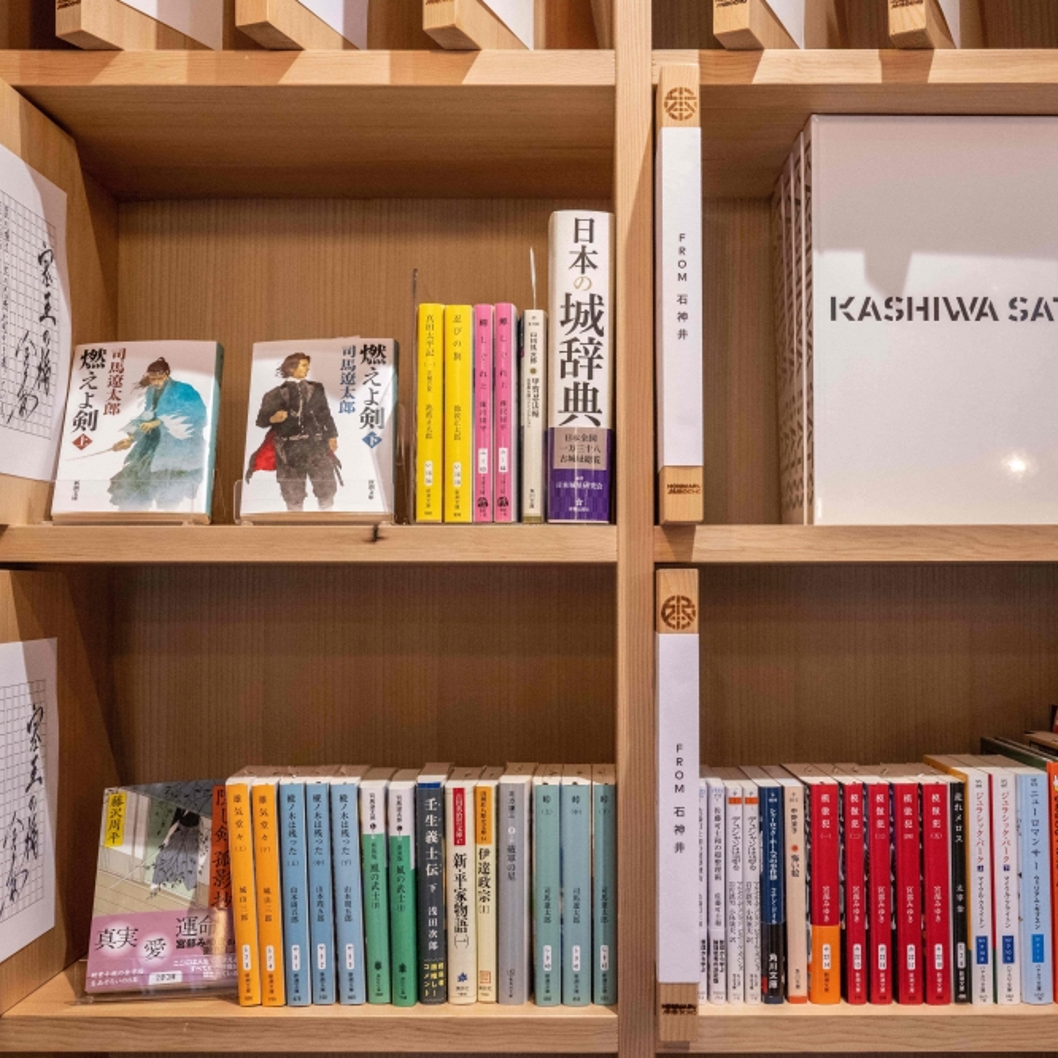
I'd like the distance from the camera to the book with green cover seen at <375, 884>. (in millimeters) 883 millimeters
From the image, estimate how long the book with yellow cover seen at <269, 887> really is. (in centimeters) 14.6 centimeters
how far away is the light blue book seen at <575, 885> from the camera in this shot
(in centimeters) 87.8 centimeters
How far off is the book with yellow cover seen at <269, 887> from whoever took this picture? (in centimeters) 88.1 centimeters
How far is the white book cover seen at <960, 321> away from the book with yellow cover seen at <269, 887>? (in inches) 22.5 inches
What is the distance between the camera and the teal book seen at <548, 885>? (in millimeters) 878 millimeters
